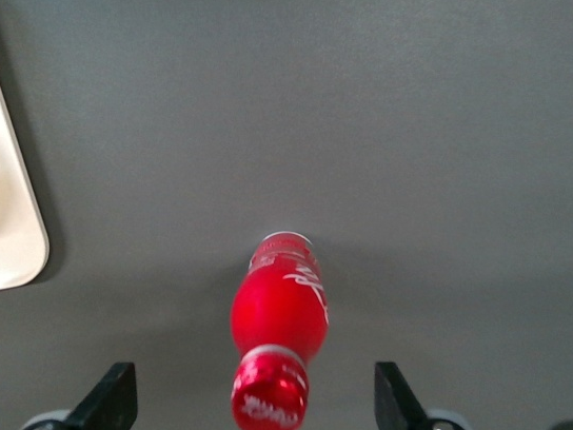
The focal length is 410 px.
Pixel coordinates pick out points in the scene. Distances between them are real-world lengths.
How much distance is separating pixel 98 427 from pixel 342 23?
27.6cm

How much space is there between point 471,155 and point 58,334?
13.64 inches

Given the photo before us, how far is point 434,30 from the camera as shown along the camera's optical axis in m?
0.285

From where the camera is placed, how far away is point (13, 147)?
0.289 meters

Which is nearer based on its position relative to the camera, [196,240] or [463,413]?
[196,240]

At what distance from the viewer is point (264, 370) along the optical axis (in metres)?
0.123

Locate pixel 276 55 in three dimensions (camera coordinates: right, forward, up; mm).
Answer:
(-7, 288, 112)

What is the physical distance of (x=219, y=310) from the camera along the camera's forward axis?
31.3cm

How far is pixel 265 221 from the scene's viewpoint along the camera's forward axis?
0.997ft

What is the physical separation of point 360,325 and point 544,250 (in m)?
0.149

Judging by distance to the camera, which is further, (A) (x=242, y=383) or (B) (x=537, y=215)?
(B) (x=537, y=215)

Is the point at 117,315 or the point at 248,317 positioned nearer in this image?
the point at 248,317

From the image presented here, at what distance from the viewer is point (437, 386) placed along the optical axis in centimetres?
32.3

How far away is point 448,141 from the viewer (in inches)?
11.67

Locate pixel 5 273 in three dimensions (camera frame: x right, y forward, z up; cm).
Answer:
(-21.8, 30.6, -4.5)

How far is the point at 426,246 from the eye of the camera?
307 millimetres

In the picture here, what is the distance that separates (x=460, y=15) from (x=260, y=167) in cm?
17.2

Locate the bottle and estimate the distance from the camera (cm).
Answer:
(278,330), 15.0 cm
